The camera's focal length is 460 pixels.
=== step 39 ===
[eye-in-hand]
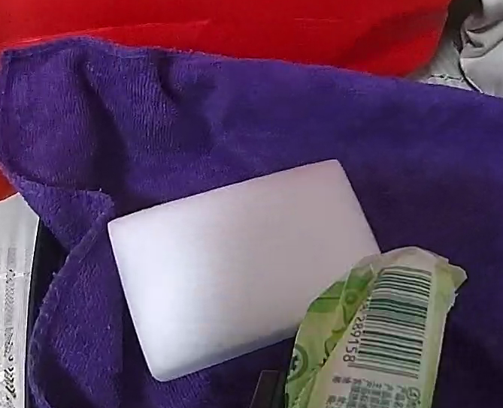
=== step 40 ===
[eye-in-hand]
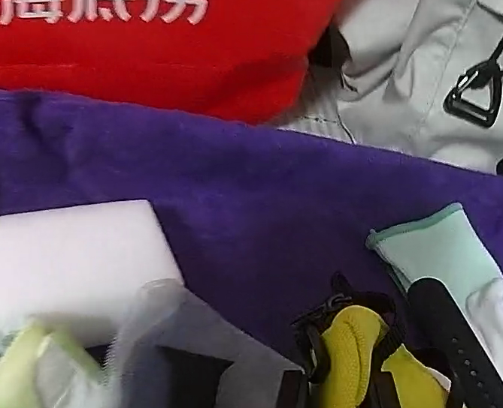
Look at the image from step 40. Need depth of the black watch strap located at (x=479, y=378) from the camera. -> 0.180 m
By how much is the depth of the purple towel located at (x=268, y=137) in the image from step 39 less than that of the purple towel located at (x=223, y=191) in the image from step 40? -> 0.034 m
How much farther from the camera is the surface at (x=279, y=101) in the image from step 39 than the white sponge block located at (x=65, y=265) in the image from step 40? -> 0.042 m
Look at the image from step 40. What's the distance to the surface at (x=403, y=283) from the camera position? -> 0.229 m
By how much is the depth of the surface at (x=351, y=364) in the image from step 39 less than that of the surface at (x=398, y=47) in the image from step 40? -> 0.163 m
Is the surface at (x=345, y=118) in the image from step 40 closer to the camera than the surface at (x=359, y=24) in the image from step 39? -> no
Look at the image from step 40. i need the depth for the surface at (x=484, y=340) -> 0.190 m
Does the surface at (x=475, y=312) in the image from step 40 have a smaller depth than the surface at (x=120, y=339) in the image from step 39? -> no
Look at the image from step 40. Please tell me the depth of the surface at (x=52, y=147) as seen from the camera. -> 0.208 m
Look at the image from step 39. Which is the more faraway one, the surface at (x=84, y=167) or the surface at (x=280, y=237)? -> the surface at (x=84, y=167)
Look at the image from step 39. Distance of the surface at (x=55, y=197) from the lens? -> 0.150 m
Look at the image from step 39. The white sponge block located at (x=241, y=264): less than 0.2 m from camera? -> yes
